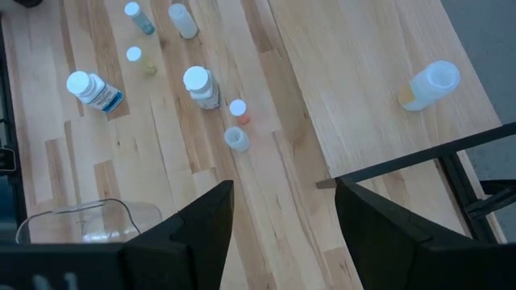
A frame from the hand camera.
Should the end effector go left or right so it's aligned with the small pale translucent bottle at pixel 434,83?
right

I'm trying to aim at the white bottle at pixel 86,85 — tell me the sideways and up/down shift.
0.290 m left; 0.000 m up

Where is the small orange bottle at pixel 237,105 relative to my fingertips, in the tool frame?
0.047 m left; 0.030 m down; 0.311 m forward

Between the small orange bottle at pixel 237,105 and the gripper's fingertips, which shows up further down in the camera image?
the gripper's fingertips

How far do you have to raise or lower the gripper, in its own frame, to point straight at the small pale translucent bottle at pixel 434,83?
0.025 m up

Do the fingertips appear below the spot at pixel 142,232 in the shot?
no

